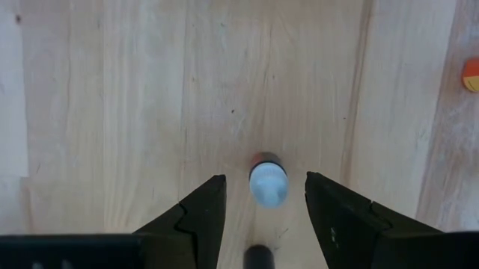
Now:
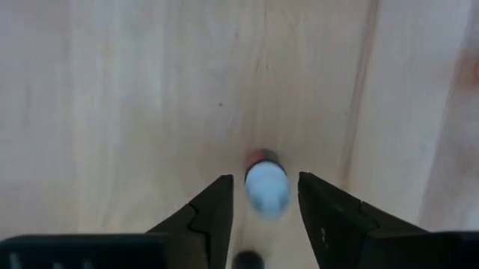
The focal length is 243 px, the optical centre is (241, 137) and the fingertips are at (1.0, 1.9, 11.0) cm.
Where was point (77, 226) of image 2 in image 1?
[103, 223]
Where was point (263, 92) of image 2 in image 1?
[269, 100]
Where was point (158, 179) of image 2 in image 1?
[174, 179]
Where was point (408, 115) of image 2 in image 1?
[401, 118]
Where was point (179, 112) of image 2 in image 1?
[196, 118]
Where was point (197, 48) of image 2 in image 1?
[213, 62]
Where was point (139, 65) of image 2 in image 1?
[162, 77]
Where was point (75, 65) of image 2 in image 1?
[105, 76]
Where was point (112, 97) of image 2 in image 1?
[137, 105]
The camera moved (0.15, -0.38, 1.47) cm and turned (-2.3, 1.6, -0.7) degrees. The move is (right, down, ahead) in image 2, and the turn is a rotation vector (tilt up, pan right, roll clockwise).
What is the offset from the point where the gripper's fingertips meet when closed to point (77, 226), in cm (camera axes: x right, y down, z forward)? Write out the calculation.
In image 1: (103, 223)
Lens distortion: small
With the camera's turn undone = (103, 223) rotated by (2.3, -1.6, 0.7) degrees = (95, 212)
Disparity in x = 95 − 77 = 18 px
Pixels from centre = 95 − 241 = -146 px
Depth = (focal length × move right − pixels from centre × move ahead) ÷ disparity = (243 × 0.15 − (-146) × 1.47) ÷ 18 = (36.45 − (-214.62)) ÷ 18 = 251.07 ÷ 18 = 13.9 cm
Right of the camera ≈ -9.5 cm
Down from the camera ≈ 5.2 cm
Offset = (right, down, depth) − fingertips = (-9.5, 5.2, 13.9) − (1.0, 1.9, 11.0) = (-10.5, 3.3, 2.9) cm
If I closed now, would that point be between the fingertips? no
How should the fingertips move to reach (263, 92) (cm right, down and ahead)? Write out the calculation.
In image 1: (269, 100)
Lens distortion: small
With the camera's turn undone = (269, 100) rotated by (2.3, -1.6, 0.7) degrees = (263, 90)
Disparity in y = 90 − 92 = -2 px, too small to triangulate
Estimated depth ≈ 11.9 cm
Right of the camera = (x − centre x) × depth ÷ focal length = (263 − 241) × 11.9 ÷ 243 = 1.1 cm
Down from the camera = (y − centre y) × depth ÷ focal length = (92 − 137) × 11.9 ÷ 243 = -2.2 cm
Offset = (right, down, depth) − fingertips = (1.1, -2.2, 11.9) − (1.0, 1.9, 11.0) = (0.1, -4.1, 0.9) cm
If I closed now, would that point be between the fingertips? no
